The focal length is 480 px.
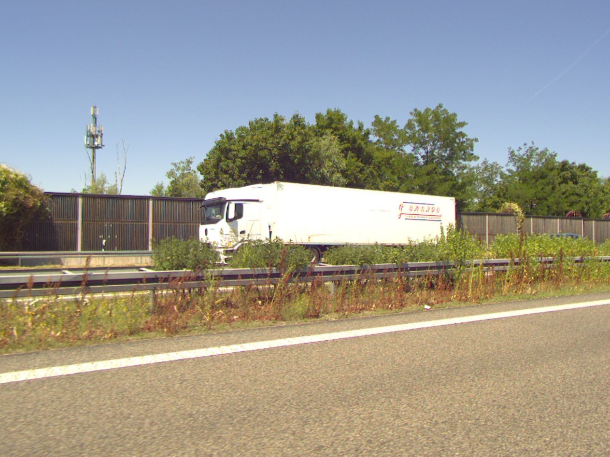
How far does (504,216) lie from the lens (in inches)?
1894

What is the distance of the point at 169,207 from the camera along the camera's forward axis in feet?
93.3

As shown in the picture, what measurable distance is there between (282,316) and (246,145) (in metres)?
26.8

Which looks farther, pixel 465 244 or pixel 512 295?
pixel 465 244

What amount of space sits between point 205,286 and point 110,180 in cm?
3086

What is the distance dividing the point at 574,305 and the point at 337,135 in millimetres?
32652

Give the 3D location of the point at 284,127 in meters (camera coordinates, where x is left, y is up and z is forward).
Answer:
(1.52, 7.06, 34.52)

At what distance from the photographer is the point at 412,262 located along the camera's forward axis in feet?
37.4

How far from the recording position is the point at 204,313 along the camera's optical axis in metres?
6.89

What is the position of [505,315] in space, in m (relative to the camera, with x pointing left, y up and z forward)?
(-3.33, -1.40, 8.38)

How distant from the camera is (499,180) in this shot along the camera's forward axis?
6158cm

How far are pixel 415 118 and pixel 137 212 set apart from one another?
25.5m

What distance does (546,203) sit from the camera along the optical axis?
58.5 m

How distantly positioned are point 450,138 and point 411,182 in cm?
482

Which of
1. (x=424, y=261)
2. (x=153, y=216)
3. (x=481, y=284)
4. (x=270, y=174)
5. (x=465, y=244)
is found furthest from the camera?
(x=270, y=174)

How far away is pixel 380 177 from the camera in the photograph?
4233 centimetres

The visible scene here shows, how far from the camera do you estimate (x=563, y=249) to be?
1549 centimetres

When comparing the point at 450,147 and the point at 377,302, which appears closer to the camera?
the point at 377,302

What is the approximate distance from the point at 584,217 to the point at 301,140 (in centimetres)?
3973

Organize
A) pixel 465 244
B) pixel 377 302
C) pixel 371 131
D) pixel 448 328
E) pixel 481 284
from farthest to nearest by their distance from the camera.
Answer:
pixel 371 131 > pixel 465 244 > pixel 481 284 > pixel 377 302 > pixel 448 328

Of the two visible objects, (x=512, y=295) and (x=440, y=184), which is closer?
(x=512, y=295)

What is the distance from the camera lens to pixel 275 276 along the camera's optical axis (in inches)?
350

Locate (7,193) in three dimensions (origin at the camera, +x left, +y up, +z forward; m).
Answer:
(14.58, 1.64, 21.91)
